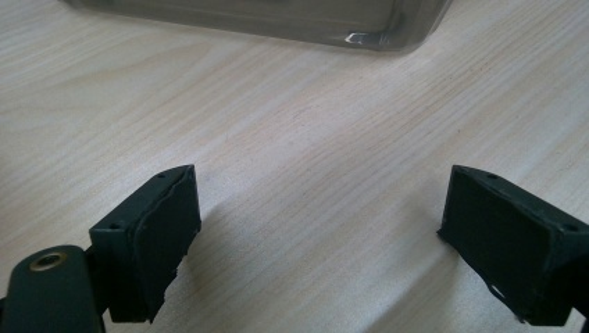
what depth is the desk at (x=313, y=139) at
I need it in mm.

about 119 millimeters

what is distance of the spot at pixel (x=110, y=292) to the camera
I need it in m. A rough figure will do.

about 0.06 meters

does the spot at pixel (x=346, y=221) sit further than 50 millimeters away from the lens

yes

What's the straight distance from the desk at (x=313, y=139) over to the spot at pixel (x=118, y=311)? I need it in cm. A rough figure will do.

about 8 centimeters

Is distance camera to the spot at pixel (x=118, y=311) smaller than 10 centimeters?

yes

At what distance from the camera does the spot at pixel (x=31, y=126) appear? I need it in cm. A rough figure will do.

about 12 centimeters

